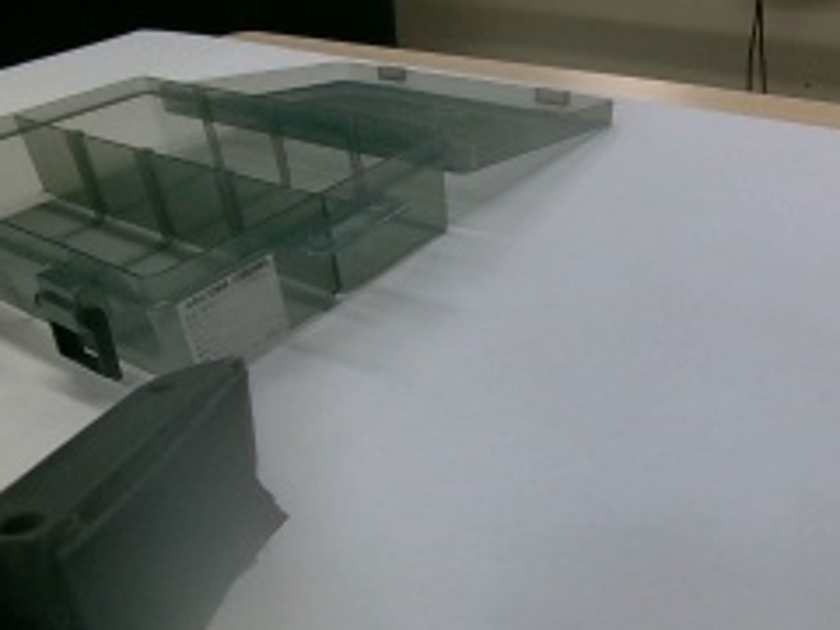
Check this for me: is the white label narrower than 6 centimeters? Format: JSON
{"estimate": true}
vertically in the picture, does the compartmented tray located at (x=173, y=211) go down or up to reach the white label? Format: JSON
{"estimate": "down"}
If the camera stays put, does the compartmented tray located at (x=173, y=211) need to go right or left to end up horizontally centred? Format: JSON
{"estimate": "right"}
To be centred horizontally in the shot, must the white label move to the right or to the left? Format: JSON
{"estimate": "right"}
